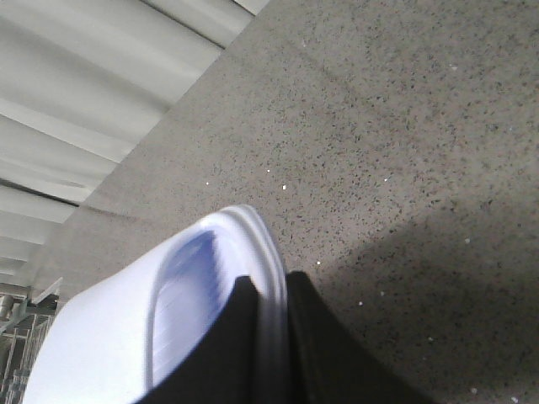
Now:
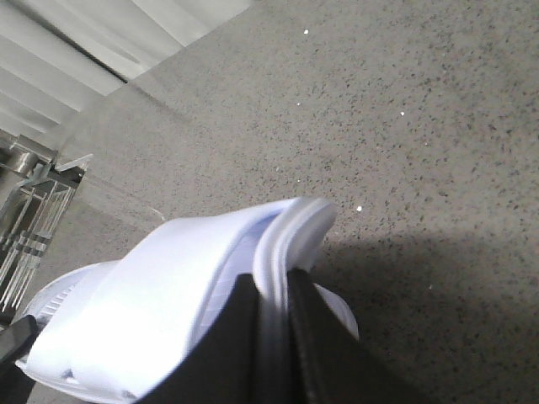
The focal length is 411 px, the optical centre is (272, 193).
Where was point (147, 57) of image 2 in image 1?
[91, 180]
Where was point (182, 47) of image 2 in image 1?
[117, 164]
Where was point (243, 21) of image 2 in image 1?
[158, 131]
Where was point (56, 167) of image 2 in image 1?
[32, 301]
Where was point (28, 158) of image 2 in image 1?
[4, 301]
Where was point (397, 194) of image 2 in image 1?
[275, 226]
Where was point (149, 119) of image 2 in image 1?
[103, 230]
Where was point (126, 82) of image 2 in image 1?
[78, 205]
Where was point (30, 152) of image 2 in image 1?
[5, 295]
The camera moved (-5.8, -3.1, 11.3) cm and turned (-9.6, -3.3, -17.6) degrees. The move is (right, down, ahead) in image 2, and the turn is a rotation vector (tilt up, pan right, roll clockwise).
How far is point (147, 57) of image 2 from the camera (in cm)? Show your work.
Same point in image 1: (91, 180)
Lens distortion: small
Corrected for the turn = (91, 180) rotated by (9.6, 3.3, 17.6) degrees = (136, 61)
Disparity in x = 136 - 147 = -11 px
Pixels from centre = 136 - 272 = -136 px
Depth = (focal length · move right - pixels from centre · move ahead) / disparity = (411 · (-5.8) - (-136) · 11.3) / (-11) = (-2383.8 - (-1536.8)) / (-11) = -847 / (-11) = 77.0 cm
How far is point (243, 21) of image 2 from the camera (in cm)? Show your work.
Same point in image 1: (158, 131)
Lens distortion: small
Corrected for the turn = (158, 131) rotated by (9.6, 3.3, 17.6) degrees = (214, 31)
Disparity in x = 214 - 243 = -29 px
Pixels from centre = 214 - 272 = -58 px
Depth = (focal length · move right - pixels from centre · move ahead) / disparity = (411 · (-5.8) - (-58) · 11.3) / (-29) = (-2383.8 - (-655.4)) / (-29) = -1728.4 / (-29) = 59.6 cm
